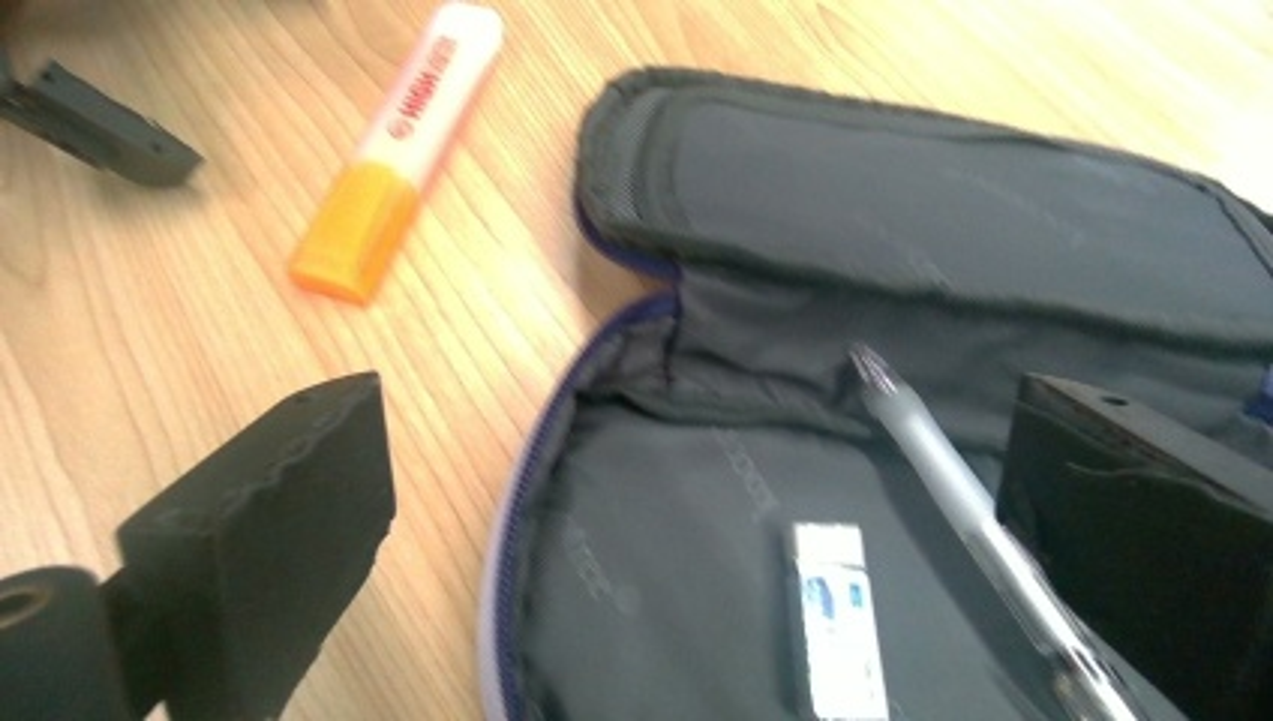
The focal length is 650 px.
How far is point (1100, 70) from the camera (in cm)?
26.5
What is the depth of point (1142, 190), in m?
0.200
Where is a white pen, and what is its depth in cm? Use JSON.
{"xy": [1088, 686], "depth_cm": 15.2}
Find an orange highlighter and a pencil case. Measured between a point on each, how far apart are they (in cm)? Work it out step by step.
Orange highlighter: at (358, 226), depth ≈ 18.8 cm
Pencil case: at (1001, 250), depth ≈ 17.4 cm
Difference across the image ≈ 17.9 cm
Depth difference = 18.8 - 17.4 = 1.4 cm
Distance = √(difference across the image² + depth difference²) = √(17.9² + 1.4²) = 18.0 cm
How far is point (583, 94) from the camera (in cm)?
23.4
